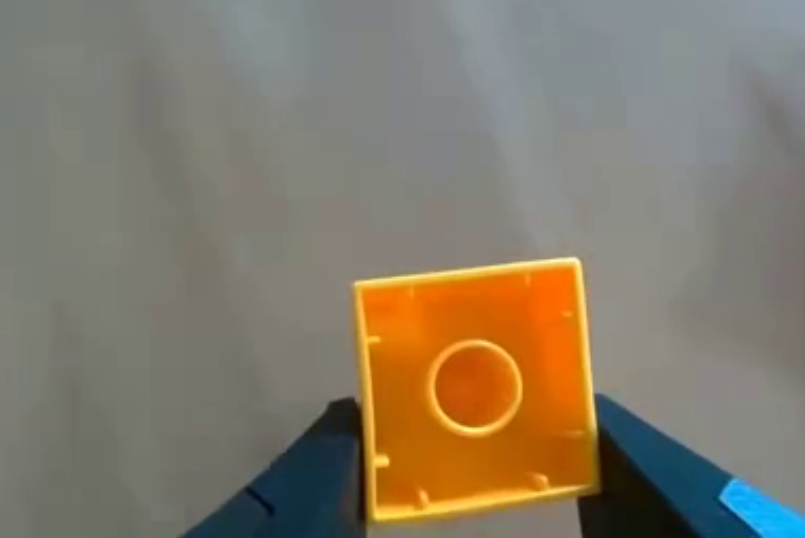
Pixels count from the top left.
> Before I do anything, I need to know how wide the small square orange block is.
~30 mm
